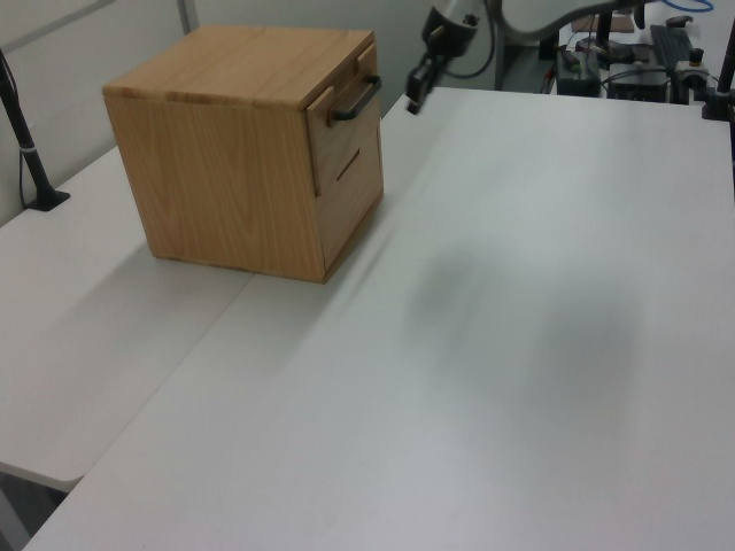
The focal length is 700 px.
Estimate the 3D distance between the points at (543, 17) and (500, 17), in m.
0.056
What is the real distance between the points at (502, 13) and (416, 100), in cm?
26.6
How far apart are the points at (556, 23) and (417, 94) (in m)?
0.277
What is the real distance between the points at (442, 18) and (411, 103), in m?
0.151
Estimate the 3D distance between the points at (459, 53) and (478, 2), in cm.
8.9
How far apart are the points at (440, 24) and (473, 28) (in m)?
0.054
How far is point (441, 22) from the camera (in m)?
1.010
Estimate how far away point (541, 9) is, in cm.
85.6
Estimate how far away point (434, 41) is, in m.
1.031
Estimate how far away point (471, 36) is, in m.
1.029
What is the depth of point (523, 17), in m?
0.867
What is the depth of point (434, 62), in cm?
104.9
